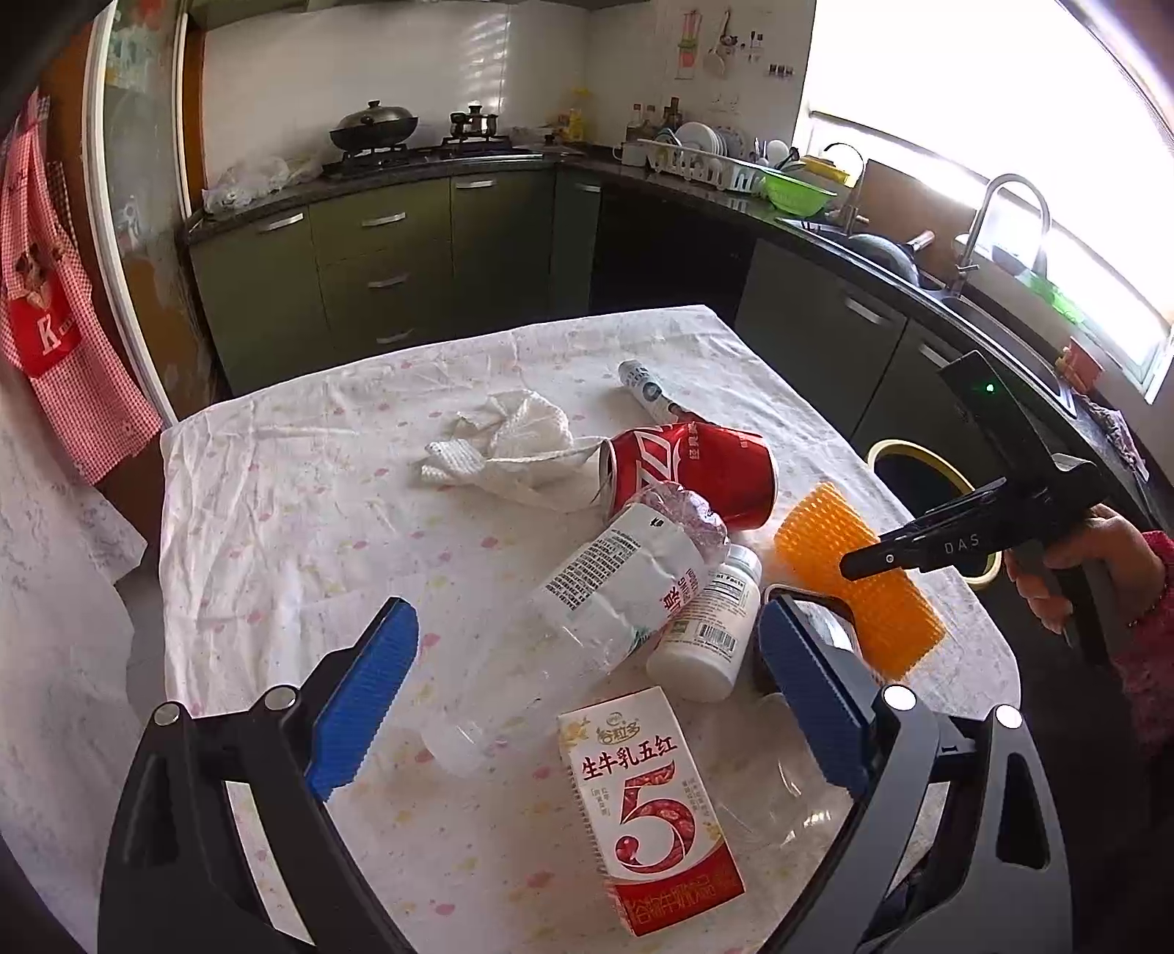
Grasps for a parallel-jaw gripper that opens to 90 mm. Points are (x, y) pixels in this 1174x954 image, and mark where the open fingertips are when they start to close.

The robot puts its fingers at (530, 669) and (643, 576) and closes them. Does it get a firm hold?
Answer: No

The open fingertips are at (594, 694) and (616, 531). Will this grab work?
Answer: No

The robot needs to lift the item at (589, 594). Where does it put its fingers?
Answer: [[517, 589], [630, 691]]

